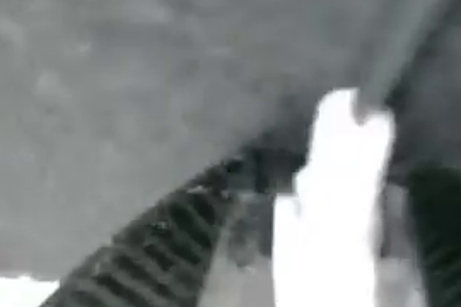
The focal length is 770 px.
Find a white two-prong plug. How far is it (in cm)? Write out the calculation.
Location: (333, 227)
Edge pixels: (273, 211), (379, 220)
Size in the image = sqrt((379 - 273)^2 + (220 - 211)^2) = 106 px
True size: about 1.7 cm
Depth = focal length * true size / size in the image = 770 * 1.7 / 106 = 12.3 cm
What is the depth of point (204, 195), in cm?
11.7
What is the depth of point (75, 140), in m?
0.143
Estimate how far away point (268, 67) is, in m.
0.109
